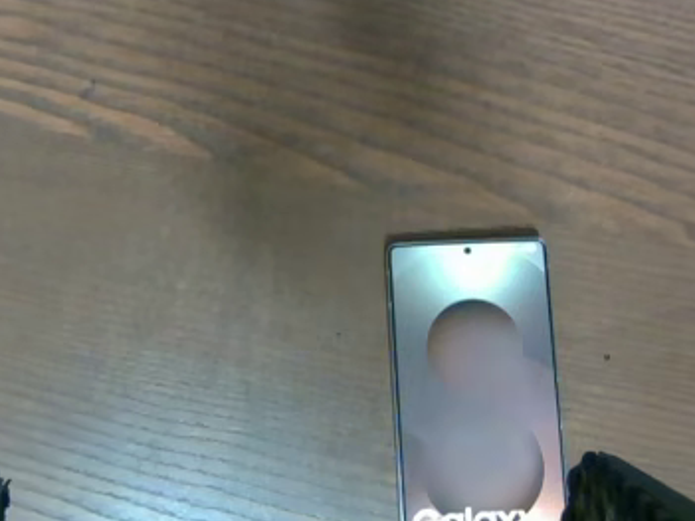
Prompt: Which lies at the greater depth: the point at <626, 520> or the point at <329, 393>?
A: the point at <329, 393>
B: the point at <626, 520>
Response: A

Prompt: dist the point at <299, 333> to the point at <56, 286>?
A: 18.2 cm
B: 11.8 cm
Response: B

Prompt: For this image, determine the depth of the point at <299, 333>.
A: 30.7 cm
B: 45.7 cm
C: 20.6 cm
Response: A

